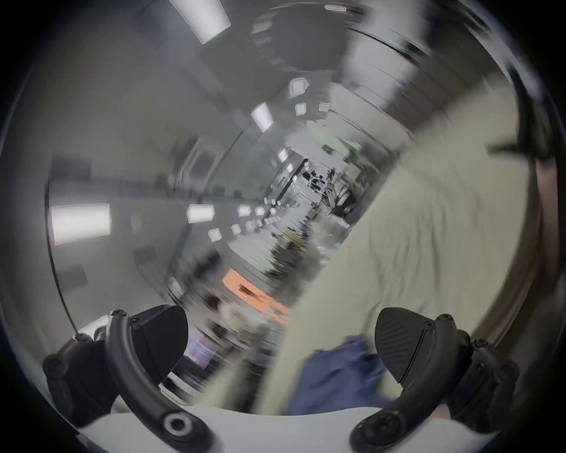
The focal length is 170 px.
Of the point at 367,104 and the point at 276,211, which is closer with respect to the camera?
the point at 367,104

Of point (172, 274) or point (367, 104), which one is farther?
point (172, 274)

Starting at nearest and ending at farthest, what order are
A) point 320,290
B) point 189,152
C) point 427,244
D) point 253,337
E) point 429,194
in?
point 427,244 < point 429,194 < point 320,290 < point 253,337 < point 189,152

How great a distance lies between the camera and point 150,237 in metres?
5.00

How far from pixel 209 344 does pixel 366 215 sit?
261.06 inches

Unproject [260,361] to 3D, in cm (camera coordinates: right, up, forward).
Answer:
(-24.2, -141.2, 139.2)

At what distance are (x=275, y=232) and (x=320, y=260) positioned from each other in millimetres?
4777

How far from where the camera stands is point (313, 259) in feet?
16.57

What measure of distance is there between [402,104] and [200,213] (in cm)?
507.2

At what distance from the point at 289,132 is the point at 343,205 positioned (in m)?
4.11

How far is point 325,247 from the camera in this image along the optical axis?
448.5 cm

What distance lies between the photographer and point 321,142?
19.214ft

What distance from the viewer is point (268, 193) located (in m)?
8.77

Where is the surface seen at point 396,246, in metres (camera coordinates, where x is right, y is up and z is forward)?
(0.427, -0.072, 0.537)

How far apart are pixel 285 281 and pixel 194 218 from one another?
14.727ft

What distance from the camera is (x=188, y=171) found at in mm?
2960

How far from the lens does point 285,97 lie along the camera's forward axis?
6246 mm

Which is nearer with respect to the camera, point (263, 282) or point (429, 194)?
point (429, 194)

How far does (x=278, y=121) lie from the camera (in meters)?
6.11

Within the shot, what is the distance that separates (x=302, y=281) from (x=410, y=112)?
184.21 inches

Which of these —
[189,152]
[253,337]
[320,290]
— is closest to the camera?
[320,290]

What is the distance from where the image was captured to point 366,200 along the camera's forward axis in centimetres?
323.7

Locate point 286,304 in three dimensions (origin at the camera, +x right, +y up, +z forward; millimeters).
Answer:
(110, -2364, 4789)
